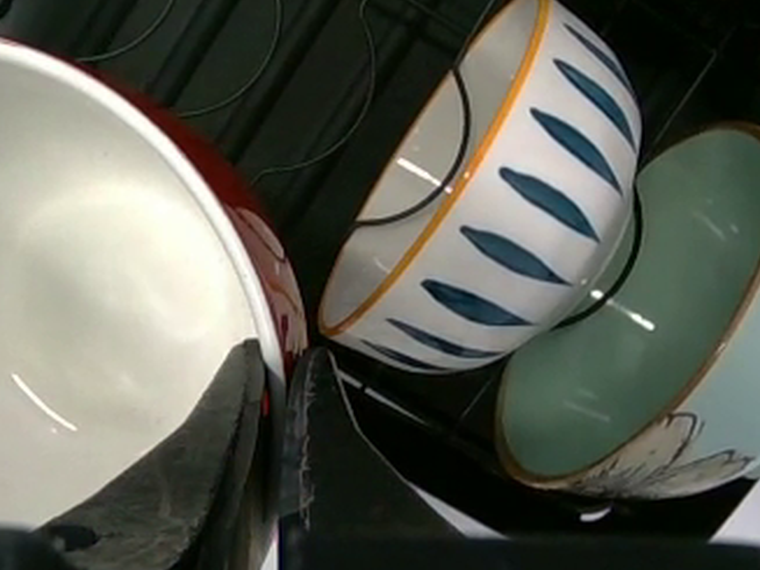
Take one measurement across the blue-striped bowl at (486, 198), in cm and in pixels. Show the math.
Actual span ~ 9.6 cm
Opposite edges: (396, 365), (607, 48)
Span in the image = sqrt((607 - 396)**2 + (365 - 48)**2) = 381 px
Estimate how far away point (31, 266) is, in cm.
20.0
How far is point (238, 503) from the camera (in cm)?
8.6
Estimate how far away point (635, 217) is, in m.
0.31
